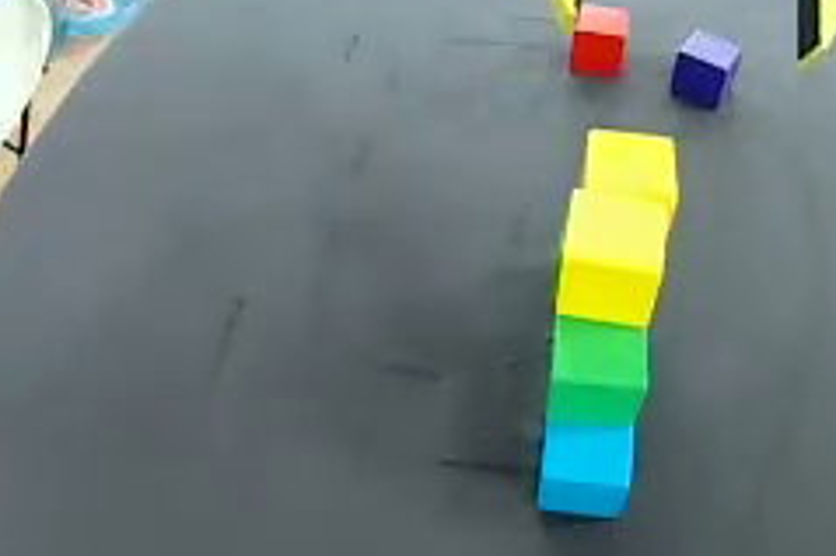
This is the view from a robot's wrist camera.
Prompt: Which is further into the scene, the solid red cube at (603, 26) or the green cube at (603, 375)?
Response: The solid red cube

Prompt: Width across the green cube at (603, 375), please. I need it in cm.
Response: 3.0 cm

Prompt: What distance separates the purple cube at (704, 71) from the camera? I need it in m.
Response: 0.380 m

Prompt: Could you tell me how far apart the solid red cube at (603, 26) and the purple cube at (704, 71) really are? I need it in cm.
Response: 6.3 cm

